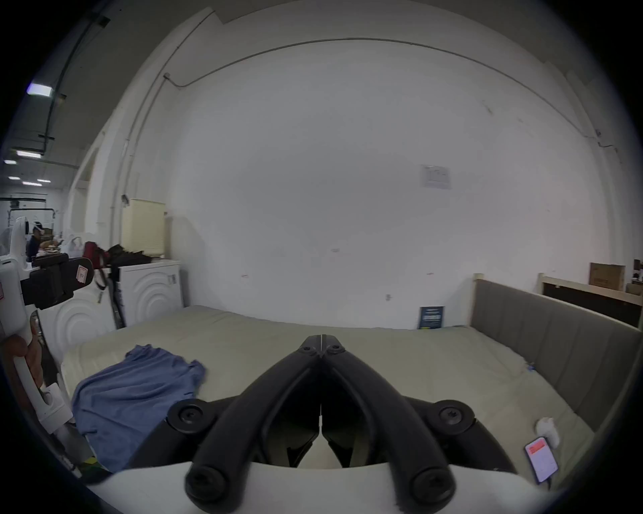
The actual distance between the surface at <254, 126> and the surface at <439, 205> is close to 1.52 metres.
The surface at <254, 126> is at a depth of 1.25 metres.
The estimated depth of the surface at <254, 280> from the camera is 1.29 metres.
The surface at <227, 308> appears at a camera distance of 1.35 metres.
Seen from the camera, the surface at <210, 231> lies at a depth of 1.35 metres.
